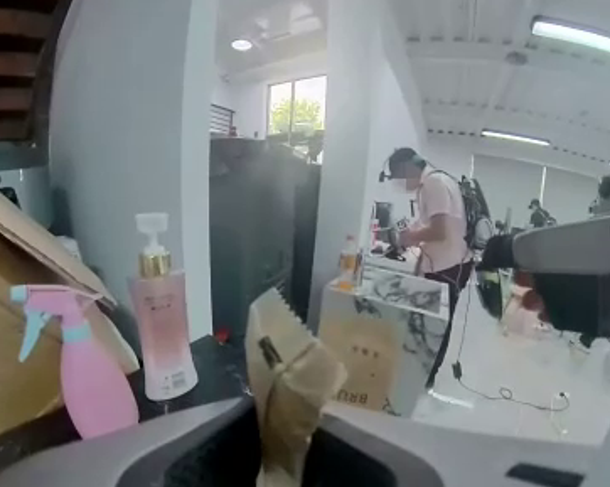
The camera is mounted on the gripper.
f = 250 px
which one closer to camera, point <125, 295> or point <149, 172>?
Looks like point <149, 172>.

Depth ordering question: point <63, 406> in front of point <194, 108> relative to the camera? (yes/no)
yes

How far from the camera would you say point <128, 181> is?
75 cm from the camera.

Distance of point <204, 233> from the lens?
About 70 cm from the camera.

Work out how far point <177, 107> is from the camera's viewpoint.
58 cm or so.

